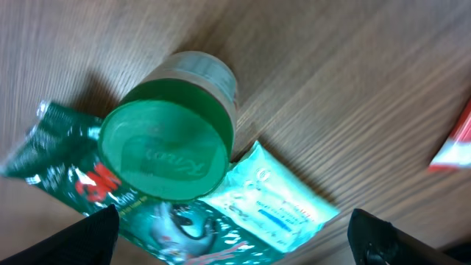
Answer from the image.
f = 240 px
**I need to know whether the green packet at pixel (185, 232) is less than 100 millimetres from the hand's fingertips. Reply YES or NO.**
NO

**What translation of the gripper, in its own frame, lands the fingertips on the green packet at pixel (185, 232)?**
left by 55 millimetres, down by 146 millimetres and forward by 126 millimetres

